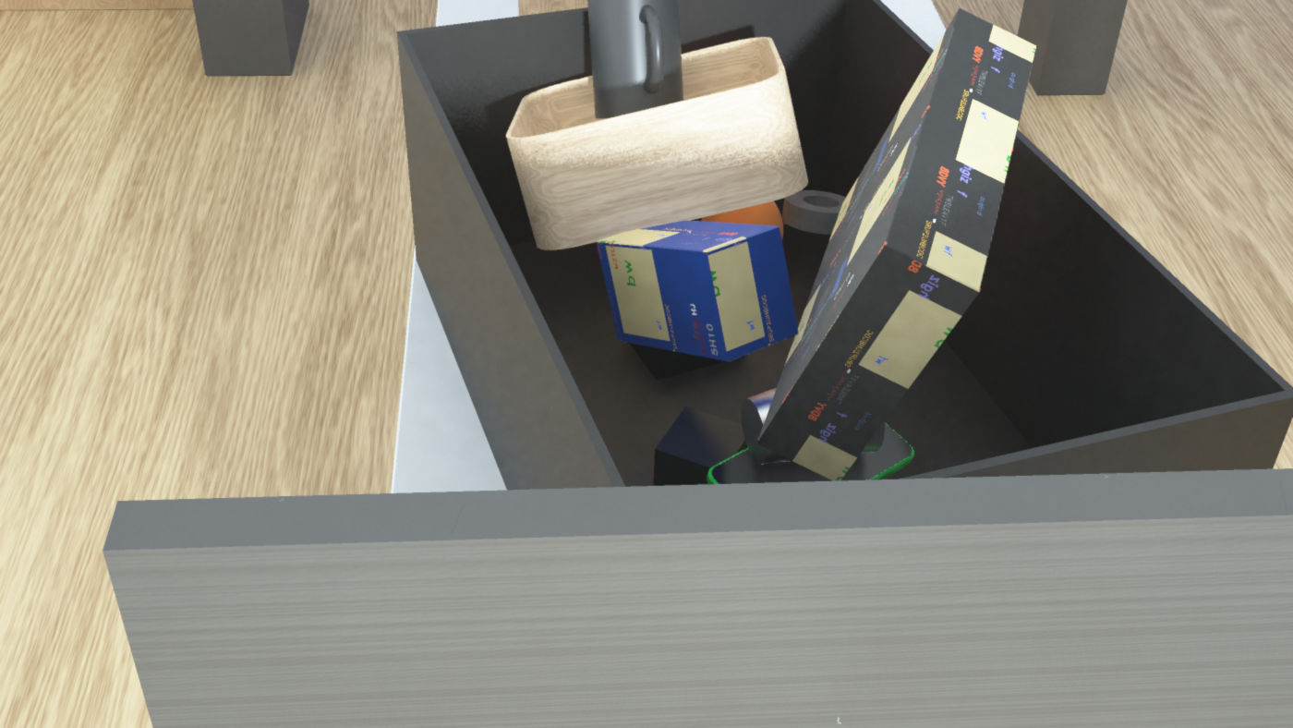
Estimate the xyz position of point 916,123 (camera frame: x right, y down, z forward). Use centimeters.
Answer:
(16.7, -14.9, 92.4)

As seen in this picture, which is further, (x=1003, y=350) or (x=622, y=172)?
(x=1003, y=350)

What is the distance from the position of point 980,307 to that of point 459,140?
17.81 inches

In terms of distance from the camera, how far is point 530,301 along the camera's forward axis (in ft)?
2.98

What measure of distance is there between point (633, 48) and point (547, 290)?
0.23m

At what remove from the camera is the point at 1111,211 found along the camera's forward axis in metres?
2.71

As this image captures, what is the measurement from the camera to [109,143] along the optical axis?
9.188ft

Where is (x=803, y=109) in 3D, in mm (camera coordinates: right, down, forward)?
(143, -231, 1360)

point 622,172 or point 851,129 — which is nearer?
point 622,172

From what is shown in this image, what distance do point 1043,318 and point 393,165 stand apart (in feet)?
6.11

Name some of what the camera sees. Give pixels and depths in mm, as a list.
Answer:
- mug (634, 55): 1163 mm

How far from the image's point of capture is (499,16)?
171.4cm

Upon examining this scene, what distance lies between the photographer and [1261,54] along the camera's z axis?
3.22 meters

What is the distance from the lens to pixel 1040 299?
1.09 m

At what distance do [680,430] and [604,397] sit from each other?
0.412 ft

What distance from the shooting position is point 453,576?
0.43 meters

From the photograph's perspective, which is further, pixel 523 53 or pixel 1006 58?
pixel 523 53

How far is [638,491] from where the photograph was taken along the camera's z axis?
1.445 ft
